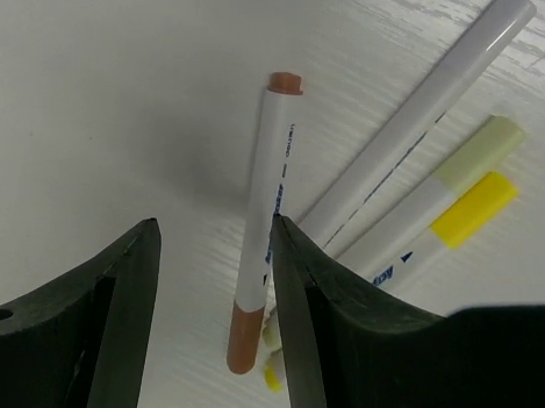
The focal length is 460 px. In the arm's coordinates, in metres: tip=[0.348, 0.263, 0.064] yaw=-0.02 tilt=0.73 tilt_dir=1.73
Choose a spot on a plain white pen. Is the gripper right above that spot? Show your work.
Plain white pen: pixel (415, 134)
Where the gripper would land: (230, 204)
Gap right in the image ≈ 0.067 m
Gap up in the image ≈ 0.027 m
Image right, in the arm's axes = (cos(yaw), sin(yaw)) = (cos(-0.02), sin(-0.02)) = (1.000, -0.020)
Image up, in the arm's axes = (-sin(yaw), cos(yaw)) = (0.020, 1.000)
Move = gap right * image right + gap up * image up = 0.067 * (1.000, -0.020) + 0.027 * (0.020, 1.000) = (0.068, 0.026) m
New position = tip + move = (0.348, 0.263) + (0.068, 0.026) = (0.416, 0.289) m
Length of the move = sqrt(0.068^2 + 0.026^2) = 0.073 m
Lined up (within 0.02 m)? 0.073 >= 0.02, so no
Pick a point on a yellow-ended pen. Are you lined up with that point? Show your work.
Yellow-ended pen: pixel (474, 210)
Where the gripper would land: (230, 204)
Gap right in the image ≈ 0.088 m
Gap up in the image ≈ 0.001 m
Image right, in the arm's axes = (cos(yaw), sin(yaw)) = (cos(-0.02), sin(-0.02)) = (1.000, -0.020)
Image up, in the arm's axes = (-sin(yaw), cos(yaw)) = (0.020, 1.000)
Move = gap right * image right + gap up * image up = 0.088 * (1.000, -0.020) + 0.001 * (0.020, 1.000) = (0.088, -0.001) m
New position = tip + move = (0.348, 0.263) + (0.088, -0.001) = (0.436, 0.262) m
Length of the move = sqrt(0.088^2 + (-0.001)^2) = 0.088 m
Lined up (within 0.02 m)? 0.088 >= 0.02, so no
